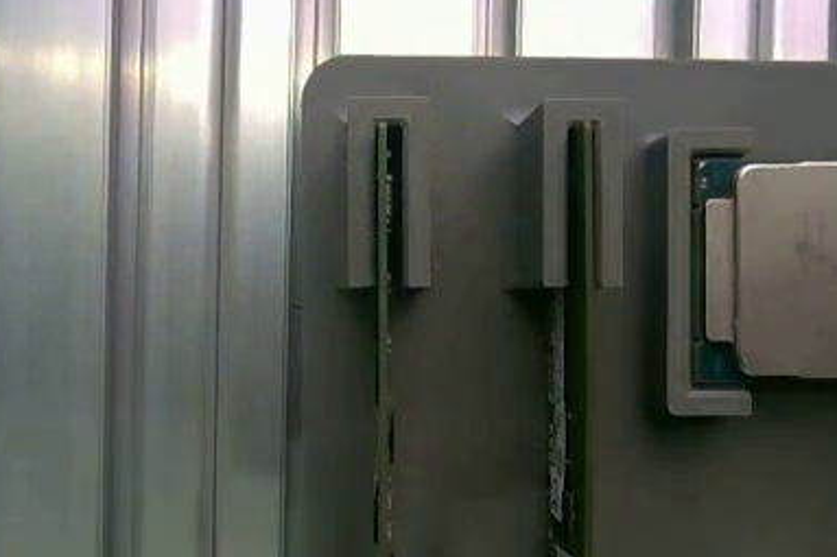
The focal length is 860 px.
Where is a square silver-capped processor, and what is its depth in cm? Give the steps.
Location: (824, 228)
Endpoints: (828, 164), (828, 378)
Apparent size = 378 - 164 = 214 px
True size ≈ 4.3 cm
Distance = focal length × true size / apparent size = 860 × 4.3 / 214 = 17.3 cm
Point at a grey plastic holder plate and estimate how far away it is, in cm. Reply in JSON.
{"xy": [820, 549], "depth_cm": 18.6}
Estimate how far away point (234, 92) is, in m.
0.187
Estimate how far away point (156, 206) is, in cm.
18.8
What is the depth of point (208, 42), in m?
0.187
